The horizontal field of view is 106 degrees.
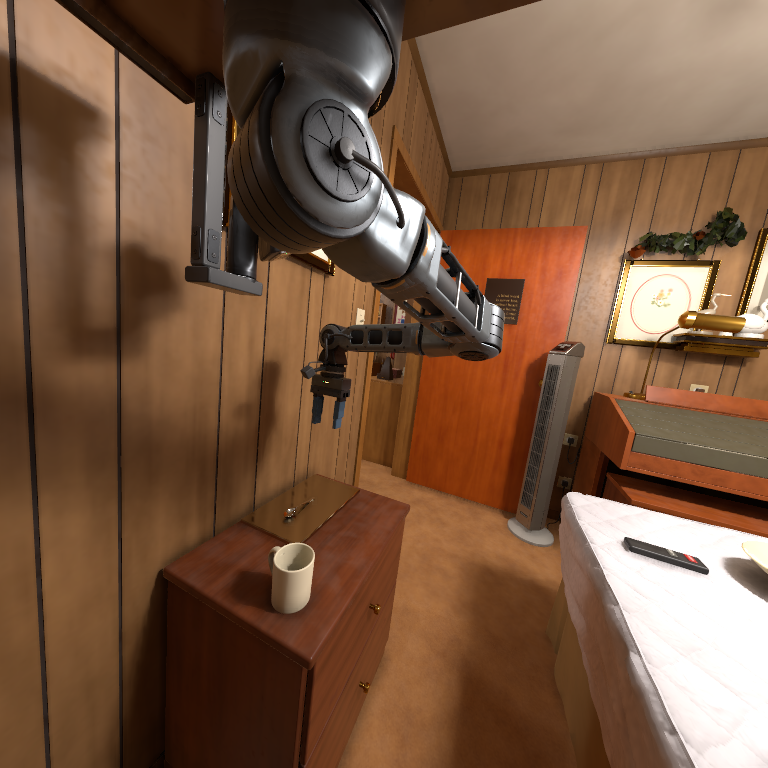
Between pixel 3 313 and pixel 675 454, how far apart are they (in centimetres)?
209.5

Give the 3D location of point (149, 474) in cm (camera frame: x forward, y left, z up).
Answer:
(58.4, 47.6, -18.4)

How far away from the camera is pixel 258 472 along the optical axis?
866 mm

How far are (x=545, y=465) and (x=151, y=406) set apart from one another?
197.5cm

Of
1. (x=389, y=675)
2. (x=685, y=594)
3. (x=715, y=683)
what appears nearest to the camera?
(x=715, y=683)

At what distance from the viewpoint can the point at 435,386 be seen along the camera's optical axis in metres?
2.28

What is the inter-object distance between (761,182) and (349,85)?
2705mm

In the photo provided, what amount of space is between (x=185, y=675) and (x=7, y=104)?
3.431ft

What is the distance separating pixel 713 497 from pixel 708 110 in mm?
1966

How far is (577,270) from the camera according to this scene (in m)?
1.86

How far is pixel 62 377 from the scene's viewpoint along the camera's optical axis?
17.54 inches

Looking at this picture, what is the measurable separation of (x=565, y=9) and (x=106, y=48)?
5.329 ft

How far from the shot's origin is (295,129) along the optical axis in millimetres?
209

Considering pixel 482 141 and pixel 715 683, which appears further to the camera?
pixel 482 141

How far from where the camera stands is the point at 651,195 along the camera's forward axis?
1793mm

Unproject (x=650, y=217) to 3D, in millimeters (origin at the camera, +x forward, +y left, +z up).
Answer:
(1803, -1670, 1043)

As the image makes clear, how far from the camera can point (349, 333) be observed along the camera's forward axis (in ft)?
2.31

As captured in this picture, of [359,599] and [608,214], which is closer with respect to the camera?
[359,599]

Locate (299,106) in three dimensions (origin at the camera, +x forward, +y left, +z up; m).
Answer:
(0.209, 0.061, 0.201)

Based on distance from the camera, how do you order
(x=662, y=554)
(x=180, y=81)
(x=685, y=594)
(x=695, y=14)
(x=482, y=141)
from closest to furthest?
(x=180, y=81) → (x=685, y=594) → (x=662, y=554) → (x=695, y=14) → (x=482, y=141)

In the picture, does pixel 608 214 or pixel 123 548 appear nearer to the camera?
pixel 123 548

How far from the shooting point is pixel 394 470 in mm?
2533

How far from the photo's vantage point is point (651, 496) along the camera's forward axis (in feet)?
4.54
